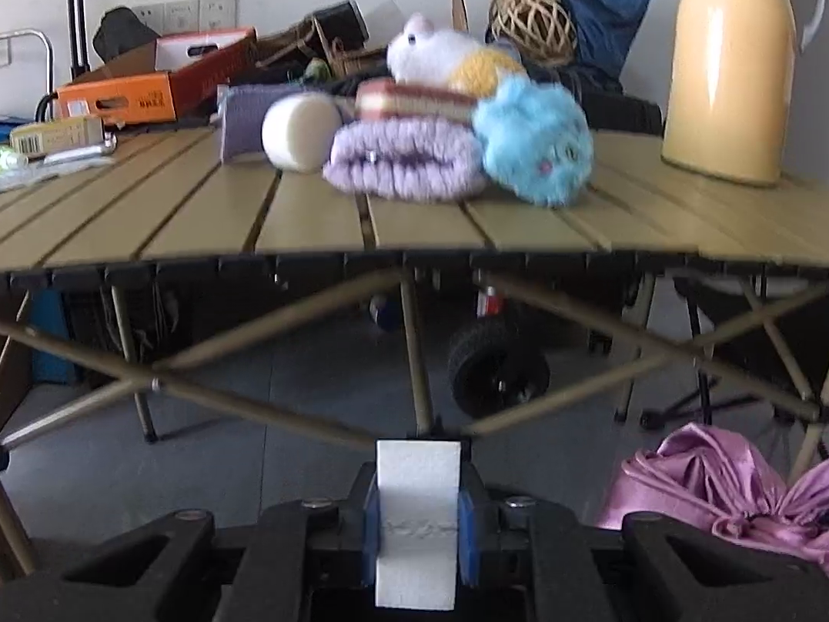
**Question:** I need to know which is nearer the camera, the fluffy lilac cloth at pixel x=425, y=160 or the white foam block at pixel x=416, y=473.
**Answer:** The white foam block.

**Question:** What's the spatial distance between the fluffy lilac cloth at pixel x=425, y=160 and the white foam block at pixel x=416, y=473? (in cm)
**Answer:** 26.0cm.

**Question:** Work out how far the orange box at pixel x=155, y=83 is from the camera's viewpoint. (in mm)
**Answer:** 701mm.

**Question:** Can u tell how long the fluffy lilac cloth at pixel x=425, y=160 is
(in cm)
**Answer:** 9.5cm.

